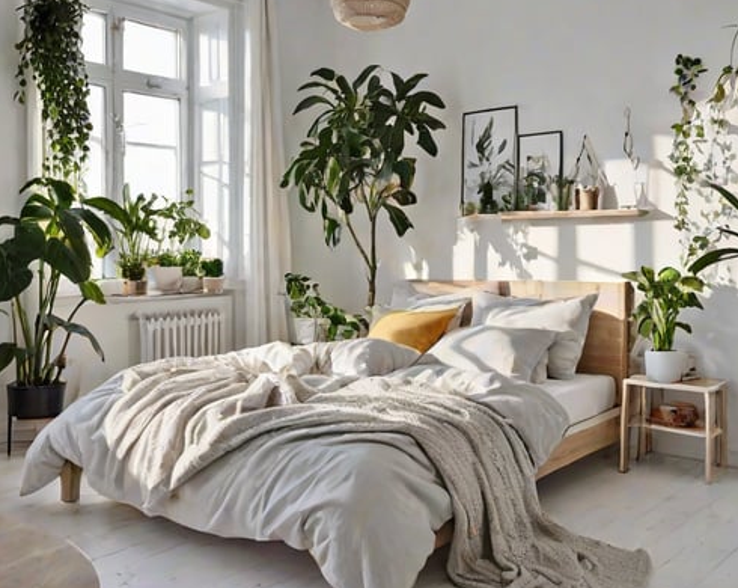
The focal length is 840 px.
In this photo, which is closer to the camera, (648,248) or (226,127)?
(648,248)

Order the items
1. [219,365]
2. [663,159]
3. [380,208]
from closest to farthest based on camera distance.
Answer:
[219,365] < [663,159] < [380,208]

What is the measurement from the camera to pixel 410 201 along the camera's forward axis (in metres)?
5.37

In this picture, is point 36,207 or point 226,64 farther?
point 226,64

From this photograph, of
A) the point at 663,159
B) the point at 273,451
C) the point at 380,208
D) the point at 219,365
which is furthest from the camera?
the point at 380,208

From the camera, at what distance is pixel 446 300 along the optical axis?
490 centimetres

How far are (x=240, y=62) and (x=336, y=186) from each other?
1241mm

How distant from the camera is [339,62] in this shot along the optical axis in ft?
20.0

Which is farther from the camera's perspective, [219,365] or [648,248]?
[648,248]

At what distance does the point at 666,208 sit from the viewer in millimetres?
4578

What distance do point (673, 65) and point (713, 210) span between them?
0.80 m

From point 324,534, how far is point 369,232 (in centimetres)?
355

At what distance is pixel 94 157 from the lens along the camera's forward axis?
5.14m

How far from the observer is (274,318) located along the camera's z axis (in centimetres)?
568

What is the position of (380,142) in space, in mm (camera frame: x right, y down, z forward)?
(67, -916, 5068)

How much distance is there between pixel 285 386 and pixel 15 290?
157cm

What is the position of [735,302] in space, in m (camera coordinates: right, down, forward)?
(1.88, 0.04, 4.38)

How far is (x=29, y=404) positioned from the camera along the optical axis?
424 centimetres

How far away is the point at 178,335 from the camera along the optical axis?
523 centimetres

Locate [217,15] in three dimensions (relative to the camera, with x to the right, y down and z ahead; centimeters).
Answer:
(-103, -190, 565)

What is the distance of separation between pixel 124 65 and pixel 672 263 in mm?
3546

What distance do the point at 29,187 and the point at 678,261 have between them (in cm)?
351

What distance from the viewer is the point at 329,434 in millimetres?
2868
